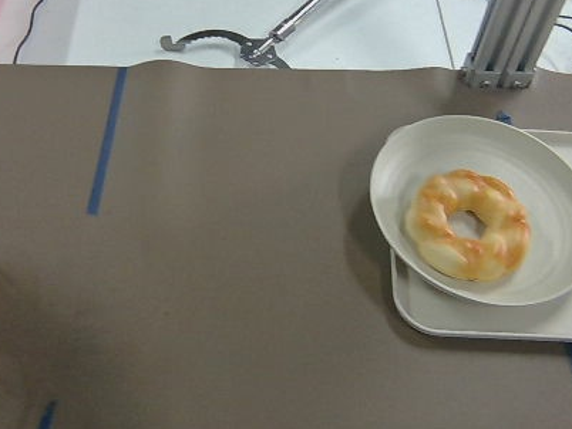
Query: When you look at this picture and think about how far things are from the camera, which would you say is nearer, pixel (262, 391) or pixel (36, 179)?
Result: Pixel (262, 391).
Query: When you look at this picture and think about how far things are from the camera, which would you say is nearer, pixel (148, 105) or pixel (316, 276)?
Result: Pixel (316, 276).
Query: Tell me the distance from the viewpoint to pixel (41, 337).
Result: 518 mm.
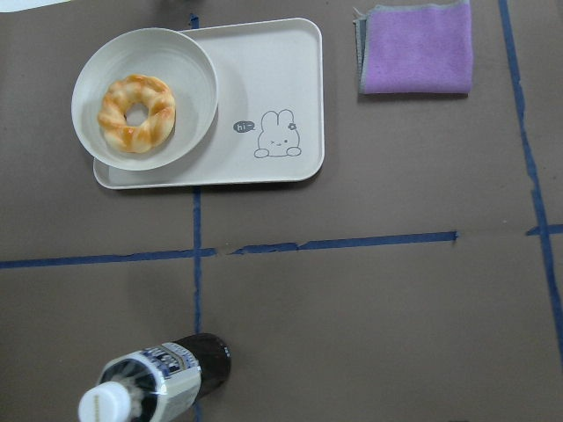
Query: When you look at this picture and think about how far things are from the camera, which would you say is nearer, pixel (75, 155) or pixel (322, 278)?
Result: Pixel (322, 278).
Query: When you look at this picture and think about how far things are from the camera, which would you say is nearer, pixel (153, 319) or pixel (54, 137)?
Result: Pixel (153, 319).
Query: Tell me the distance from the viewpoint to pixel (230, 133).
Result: 528 mm.
